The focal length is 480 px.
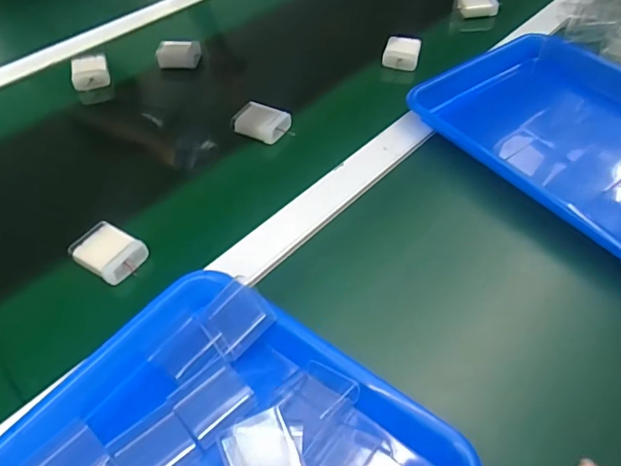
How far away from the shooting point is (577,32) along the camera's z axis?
63.8cm

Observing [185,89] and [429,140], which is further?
[185,89]

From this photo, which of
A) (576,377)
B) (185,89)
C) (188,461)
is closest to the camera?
(188,461)

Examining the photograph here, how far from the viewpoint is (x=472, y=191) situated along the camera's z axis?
0.53m

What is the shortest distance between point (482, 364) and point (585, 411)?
12.0 centimetres

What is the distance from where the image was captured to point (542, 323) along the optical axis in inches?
20.21

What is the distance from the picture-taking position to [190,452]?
0.30 meters

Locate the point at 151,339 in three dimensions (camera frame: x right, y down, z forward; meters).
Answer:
(-0.116, 0.078, 0.353)

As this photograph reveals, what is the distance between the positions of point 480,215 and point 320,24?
1.16 meters

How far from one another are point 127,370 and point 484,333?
41.0 centimetres

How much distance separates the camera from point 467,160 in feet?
1.69

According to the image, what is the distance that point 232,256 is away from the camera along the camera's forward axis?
42.3 centimetres

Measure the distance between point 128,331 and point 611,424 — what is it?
44.8 cm

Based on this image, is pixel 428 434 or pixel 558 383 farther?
pixel 558 383

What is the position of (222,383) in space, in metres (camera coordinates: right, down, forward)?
(-0.061, 0.105, 0.338)

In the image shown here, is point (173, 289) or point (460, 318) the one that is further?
point (460, 318)

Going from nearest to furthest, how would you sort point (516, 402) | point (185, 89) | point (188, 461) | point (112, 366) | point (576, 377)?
point (188, 461)
point (112, 366)
point (576, 377)
point (516, 402)
point (185, 89)

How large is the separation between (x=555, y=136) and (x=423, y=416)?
47.7cm

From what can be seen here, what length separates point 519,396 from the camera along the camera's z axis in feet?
1.79

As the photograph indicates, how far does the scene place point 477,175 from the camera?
0.52 metres

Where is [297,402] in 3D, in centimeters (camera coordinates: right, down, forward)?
(-0.9, 11.6, 33.1)

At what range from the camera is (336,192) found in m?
0.46

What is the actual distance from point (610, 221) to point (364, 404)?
1.576 feet
